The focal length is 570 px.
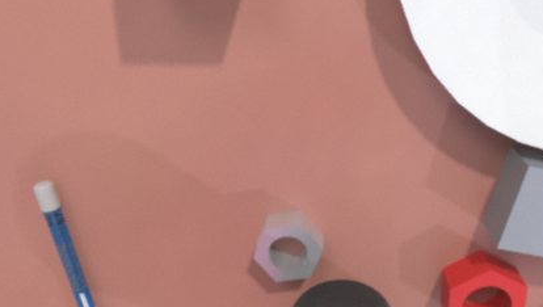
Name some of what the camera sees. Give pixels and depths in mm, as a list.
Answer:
- nut [283, 261]: 247 mm
- pencil [78, 284]: 258 mm

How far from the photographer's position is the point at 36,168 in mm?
248

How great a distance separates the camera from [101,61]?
0.753ft

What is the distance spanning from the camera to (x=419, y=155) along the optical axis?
232 mm

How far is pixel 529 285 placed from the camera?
249mm

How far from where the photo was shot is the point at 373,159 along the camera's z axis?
23.4 centimetres

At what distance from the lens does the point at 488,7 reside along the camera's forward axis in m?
0.203

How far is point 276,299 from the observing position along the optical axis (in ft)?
0.859
